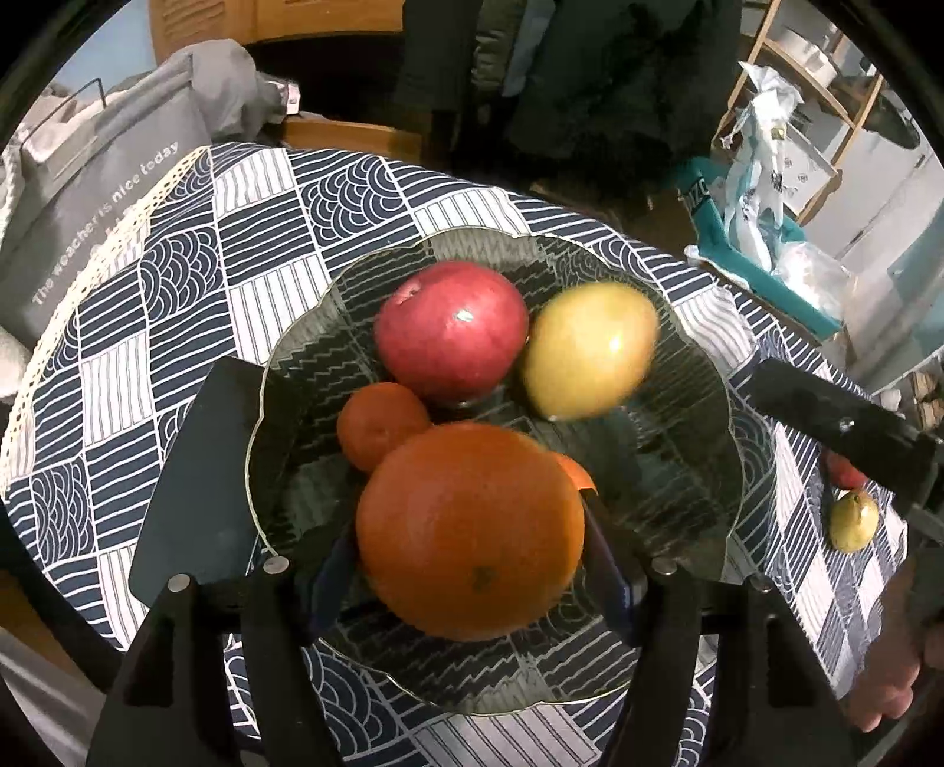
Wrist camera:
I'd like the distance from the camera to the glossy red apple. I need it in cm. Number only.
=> 15
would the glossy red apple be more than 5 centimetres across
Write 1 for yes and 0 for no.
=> 1
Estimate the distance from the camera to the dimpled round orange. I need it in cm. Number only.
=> 8
